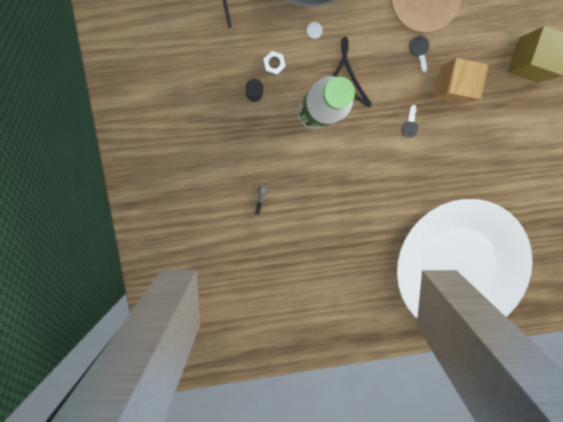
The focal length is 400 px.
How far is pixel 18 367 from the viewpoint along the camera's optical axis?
63.7 cm

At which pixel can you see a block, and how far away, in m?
[461,81], 0.515 m

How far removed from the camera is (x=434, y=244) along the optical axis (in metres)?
0.584

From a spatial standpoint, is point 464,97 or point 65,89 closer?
point 464,97

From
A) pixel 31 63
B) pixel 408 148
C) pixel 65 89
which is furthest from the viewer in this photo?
pixel 65 89

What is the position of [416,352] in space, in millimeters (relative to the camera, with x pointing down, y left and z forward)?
(216, -206, 608)

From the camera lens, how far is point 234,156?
55.1 centimetres

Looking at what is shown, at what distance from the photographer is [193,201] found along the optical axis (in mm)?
555

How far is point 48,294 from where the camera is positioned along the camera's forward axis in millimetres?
753

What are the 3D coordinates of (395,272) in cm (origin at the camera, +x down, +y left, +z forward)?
(9.0, -16.8, 58.9)

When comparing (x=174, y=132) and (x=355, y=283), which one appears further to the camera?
(x=355, y=283)

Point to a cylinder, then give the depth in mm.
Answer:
[254, 90], 501 mm

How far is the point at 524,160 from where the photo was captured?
22.87 inches

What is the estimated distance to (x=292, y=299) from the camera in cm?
58.3

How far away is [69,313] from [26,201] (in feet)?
0.818

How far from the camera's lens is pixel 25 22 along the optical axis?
0.803 metres

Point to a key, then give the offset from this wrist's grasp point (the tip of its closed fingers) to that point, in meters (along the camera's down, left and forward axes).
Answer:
(410, 124), offset (-0.153, -0.171, 0.411)

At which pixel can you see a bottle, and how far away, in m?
(326, 102), 0.402 m

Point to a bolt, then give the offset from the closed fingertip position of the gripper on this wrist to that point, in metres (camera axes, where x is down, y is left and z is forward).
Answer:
(260, 199), offset (-0.048, 0.039, 0.403)

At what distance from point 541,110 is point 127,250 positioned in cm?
62.1

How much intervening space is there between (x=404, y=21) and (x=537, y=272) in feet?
1.375

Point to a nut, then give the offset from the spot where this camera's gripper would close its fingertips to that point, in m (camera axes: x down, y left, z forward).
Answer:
[276,57], offset (-0.235, 0.016, 0.382)

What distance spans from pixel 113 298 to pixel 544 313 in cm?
95.8
